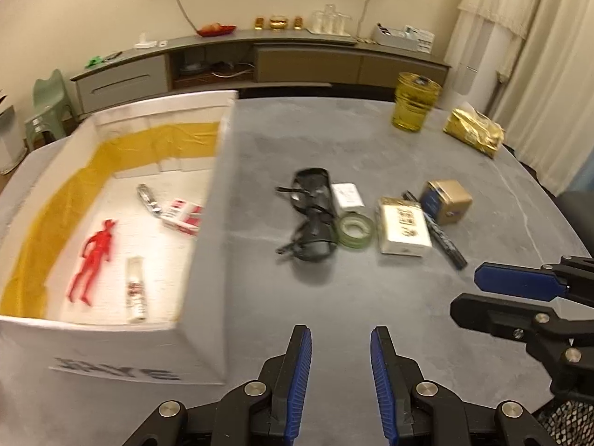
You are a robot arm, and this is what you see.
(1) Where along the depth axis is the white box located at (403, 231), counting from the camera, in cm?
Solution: 32.3 cm.
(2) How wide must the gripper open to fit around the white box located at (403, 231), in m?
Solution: 0.061 m.
